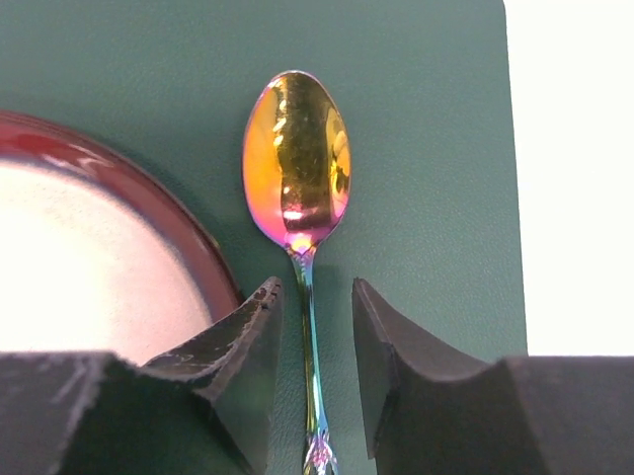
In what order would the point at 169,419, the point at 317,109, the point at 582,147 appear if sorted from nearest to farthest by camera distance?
the point at 169,419
the point at 317,109
the point at 582,147

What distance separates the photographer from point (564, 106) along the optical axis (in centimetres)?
18.2

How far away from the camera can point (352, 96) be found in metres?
0.170

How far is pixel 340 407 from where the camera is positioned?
0.546ft

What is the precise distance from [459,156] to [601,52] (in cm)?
8.9

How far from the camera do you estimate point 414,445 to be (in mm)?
62

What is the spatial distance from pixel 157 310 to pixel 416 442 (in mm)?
116

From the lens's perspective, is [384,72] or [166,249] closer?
[166,249]

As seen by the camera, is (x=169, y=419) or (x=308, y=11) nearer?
(x=169, y=419)

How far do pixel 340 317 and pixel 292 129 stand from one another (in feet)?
0.261

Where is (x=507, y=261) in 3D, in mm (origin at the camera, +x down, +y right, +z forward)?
(11, 87, 177)

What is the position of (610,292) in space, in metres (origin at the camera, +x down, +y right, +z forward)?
(0.026, 0.139, 0.183)

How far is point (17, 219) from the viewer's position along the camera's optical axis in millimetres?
144

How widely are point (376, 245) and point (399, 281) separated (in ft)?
0.061

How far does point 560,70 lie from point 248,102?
0.145 m

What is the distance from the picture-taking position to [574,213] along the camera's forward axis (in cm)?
18.2

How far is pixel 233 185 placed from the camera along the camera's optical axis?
162 millimetres

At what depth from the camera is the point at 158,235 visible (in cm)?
14.7

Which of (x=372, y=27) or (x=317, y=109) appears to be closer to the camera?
(x=317, y=109)

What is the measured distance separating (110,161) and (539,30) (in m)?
0.193

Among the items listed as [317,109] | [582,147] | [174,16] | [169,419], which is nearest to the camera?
[169,419]

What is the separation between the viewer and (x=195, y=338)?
0.090 meters

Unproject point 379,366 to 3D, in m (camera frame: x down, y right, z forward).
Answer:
(0.028, 0.014, 0.085)
